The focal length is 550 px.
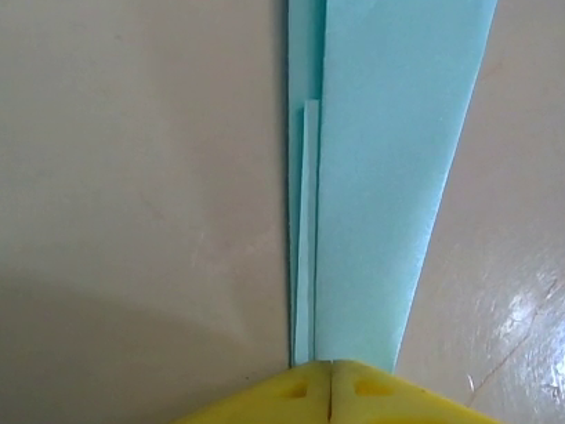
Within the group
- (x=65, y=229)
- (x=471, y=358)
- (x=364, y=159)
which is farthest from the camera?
(x=471, y=358)

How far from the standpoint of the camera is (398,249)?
0.331ft

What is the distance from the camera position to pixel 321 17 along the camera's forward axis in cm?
8.3

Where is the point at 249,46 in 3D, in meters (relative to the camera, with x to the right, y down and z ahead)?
(-0.005, -0.024, 0.078)

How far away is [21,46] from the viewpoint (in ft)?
0.205

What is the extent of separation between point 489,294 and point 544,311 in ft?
0.087

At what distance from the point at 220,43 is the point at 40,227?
3.4 centimetres

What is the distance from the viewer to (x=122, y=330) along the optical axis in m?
0.075

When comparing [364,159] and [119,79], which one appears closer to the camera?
[119,79]

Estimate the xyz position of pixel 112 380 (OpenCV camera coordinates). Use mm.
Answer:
(-23, 22, 75)

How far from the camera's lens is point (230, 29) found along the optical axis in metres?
0.076

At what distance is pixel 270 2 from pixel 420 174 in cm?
4.3

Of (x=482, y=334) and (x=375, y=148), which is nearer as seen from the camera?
(x=375, y=148)

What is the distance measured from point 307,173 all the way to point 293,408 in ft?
0.114

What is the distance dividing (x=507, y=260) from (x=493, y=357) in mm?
23

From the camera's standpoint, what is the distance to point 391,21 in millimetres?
90

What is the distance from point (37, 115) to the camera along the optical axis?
0.065 meters

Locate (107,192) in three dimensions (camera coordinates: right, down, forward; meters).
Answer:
(-0.022, -0.003, 0.071)

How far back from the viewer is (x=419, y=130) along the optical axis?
0.324ft

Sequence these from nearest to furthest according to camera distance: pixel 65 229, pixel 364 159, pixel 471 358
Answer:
pixel 65 229 → pixel 364 159 → pixel 471 358

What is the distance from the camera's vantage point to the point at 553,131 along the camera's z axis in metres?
0.127

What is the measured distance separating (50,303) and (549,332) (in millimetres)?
123
